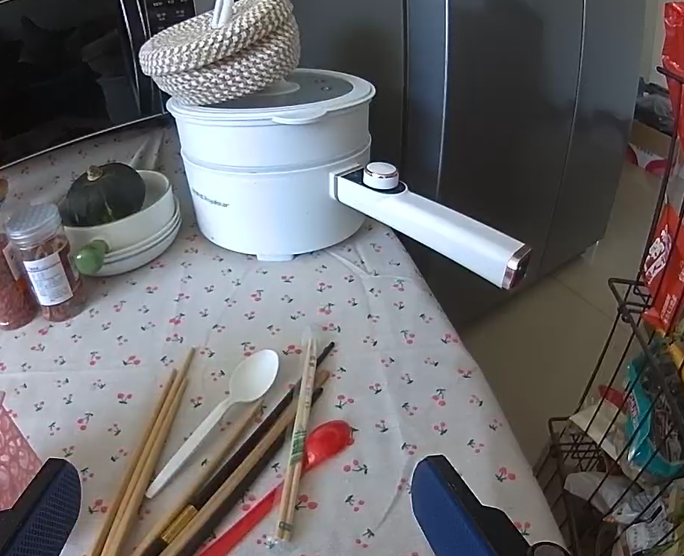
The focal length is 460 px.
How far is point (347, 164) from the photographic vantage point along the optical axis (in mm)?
480

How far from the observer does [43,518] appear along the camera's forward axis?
7.4 centimetres

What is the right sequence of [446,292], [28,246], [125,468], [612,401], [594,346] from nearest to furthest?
[125,468] → [28,246] → [612,401] → [446,292] → [594,346]

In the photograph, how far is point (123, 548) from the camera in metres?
0.24

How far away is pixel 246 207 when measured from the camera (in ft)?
1.56

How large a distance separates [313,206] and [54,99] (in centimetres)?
40.6

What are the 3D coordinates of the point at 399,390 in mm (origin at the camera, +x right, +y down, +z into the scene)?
(50, 93, 378)

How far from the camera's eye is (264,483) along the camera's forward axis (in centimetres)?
30.0

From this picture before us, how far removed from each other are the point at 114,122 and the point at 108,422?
0.47 m

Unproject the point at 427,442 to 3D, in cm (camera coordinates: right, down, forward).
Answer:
(6.9, 12.3, 33.4)

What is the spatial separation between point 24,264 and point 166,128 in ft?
1.29

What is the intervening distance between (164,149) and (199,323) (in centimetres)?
40.0

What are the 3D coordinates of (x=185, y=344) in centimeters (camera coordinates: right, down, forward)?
(-14.7, 6.2, 41.3)

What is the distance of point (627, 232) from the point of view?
133.7 centimetres

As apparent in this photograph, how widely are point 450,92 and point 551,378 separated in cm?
56.3

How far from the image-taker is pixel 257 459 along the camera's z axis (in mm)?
312

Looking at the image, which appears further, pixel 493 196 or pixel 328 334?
pixel 493 196

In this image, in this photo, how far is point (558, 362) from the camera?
851 millimetres

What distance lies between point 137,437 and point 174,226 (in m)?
0.28

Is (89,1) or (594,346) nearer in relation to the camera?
(89,1)

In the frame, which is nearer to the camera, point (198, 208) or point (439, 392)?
point (439, 392)

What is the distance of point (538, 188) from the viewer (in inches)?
31.39

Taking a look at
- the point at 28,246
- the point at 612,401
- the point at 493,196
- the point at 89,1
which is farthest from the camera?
the point at 493,196
